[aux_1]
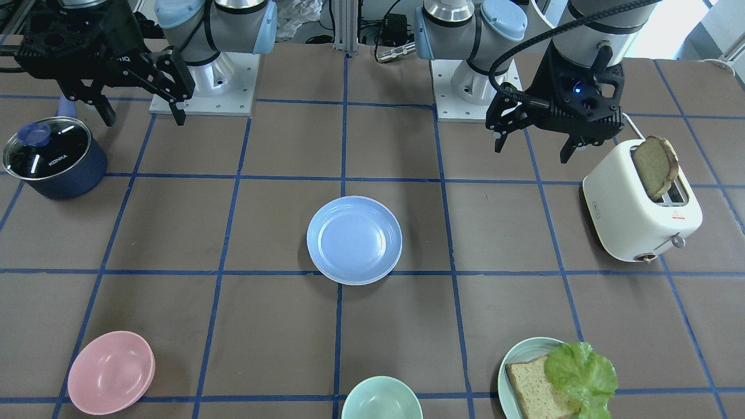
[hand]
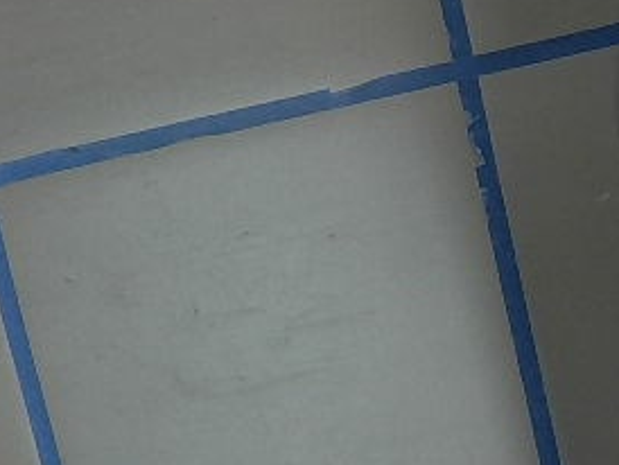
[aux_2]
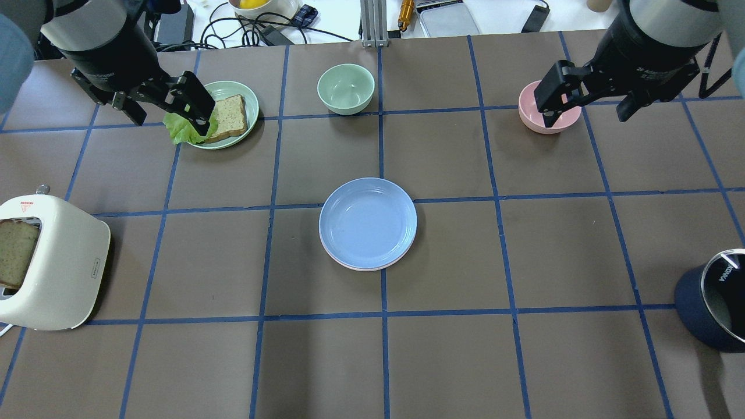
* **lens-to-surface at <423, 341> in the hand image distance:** 515 millimetres
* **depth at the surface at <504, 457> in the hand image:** 522 millimetres
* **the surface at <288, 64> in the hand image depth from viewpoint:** 494 millimetres
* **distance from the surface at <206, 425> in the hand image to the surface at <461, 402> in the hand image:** 126 millimetres
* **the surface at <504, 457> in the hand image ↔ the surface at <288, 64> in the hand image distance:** 219 millimetres
